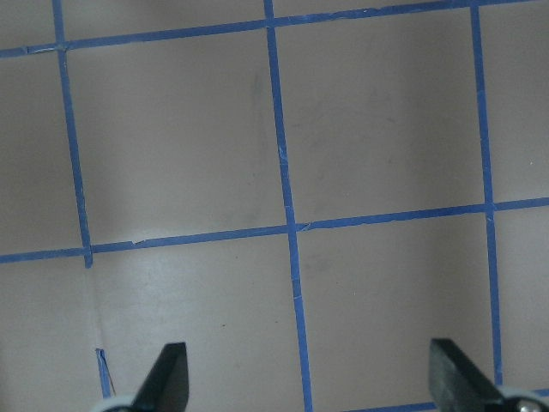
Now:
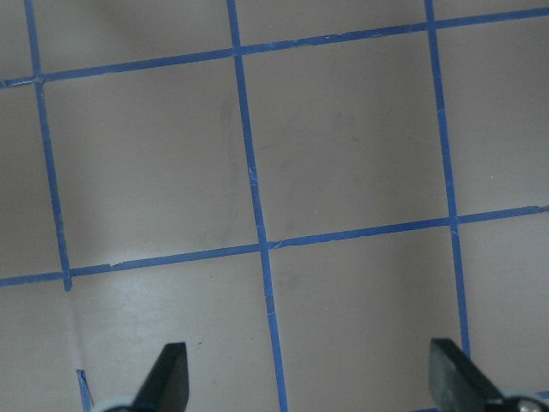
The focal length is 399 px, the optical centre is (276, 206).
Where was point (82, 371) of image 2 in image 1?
[102, 350]
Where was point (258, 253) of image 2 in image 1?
[286, 235]
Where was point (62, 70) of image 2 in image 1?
[86, 38]
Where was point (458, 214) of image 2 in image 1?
[494, 200]
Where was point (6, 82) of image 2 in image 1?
[27, 49]
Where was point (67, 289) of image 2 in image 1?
[87, 266]
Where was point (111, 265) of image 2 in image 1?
[134, 243]
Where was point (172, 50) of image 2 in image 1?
[203, 19]
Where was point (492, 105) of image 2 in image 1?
[535, 87]
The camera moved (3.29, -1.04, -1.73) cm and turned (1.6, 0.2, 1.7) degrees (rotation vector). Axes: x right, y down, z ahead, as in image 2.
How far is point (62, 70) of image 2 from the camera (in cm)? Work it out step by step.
Match in image 1: (86, 38)
Lens distortion: small
With the camera's turn undone = (86, 38) rotated by (-1.6, -0.2, -1.7) degrees = (82, 56)
Disparity in x = 82 - 62 = 20 px
Pixels from centre = 82 - 276 = -194 px
Depth = (focal length * move right - pixels from centre * move ahead) / disparity = (399 * 3.29 - (-194) * (-1.73)) / 20 = (1312.71 - 335.62) / 20 = 977.09 / 20 = 48.9 cm
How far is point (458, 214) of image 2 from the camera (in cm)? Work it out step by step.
Match in image 1: (494, 200)
Lens distortion: small
With the camera's turn undone = (494, 200) rotated by (-1.6, -0.2, -1.7) degrees = (492, 205)
Disparity in x = 492 - 458 = 34 px
Pixels from centre = 492 - 276 = 216 px
Depth = (focal length * move right - pixels from centre * move ahead) / disparity = (399 * 3.29 - 216 * (-1.73)) / 34 = (1312.71 - (-373.68)) / 34 = 1686.39 / 34 = 49.6 cm
